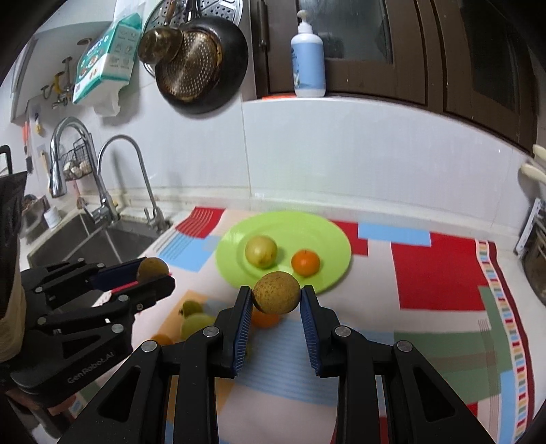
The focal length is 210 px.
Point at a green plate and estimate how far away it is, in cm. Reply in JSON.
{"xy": [294, 232], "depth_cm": 39.3}
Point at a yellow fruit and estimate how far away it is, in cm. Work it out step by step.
Pixel: (260, 250)
Opposite edges: (257, 267), (264, 235)
Size in the image = √((264 - 257)² + (267 - 235)²) = 33 px
Actual size ≈ 4.7 cm
Depth = focal length × actual size / size in the image = 210 × 4.7 / 33 = 29.9 cm
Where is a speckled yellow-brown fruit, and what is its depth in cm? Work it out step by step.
Pixel: (275, 292)
Opposite edges: (252, 291), (300, 293)
Size in the image = √((300 - 252)² + (293 - 291)²) = 48 px
Actual size ≈ 2.7 cm
Depth = focal length × actual size / size in the image = 210 × 2.7 / 48 = 11.8 cm
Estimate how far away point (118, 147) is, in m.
0.496
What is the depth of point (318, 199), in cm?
41.7
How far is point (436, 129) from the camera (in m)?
0.259
